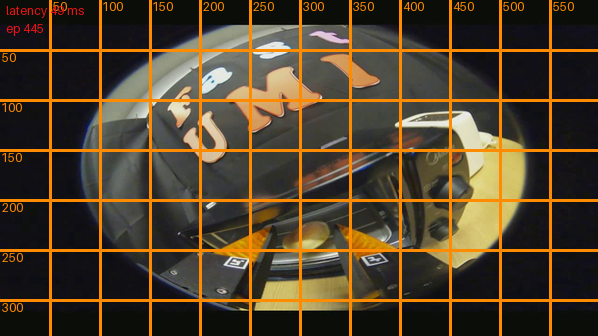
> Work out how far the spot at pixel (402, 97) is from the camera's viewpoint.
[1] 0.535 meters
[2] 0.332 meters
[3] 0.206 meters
[1]
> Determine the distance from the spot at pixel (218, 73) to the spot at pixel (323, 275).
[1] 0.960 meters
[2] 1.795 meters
[1]
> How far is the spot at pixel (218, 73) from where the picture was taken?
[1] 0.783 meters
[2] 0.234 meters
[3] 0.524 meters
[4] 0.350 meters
[3]
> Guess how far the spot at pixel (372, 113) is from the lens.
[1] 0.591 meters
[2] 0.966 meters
[1]
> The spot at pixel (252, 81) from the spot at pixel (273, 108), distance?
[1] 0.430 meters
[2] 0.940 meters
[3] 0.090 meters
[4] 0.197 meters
[4]
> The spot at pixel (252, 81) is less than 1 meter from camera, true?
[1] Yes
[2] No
[1]
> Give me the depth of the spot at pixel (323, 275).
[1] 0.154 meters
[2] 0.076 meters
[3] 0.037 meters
[1]
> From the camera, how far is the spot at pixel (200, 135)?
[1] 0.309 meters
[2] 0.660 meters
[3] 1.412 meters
[2]
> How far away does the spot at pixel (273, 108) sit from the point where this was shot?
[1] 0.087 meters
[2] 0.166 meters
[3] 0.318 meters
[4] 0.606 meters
[4]
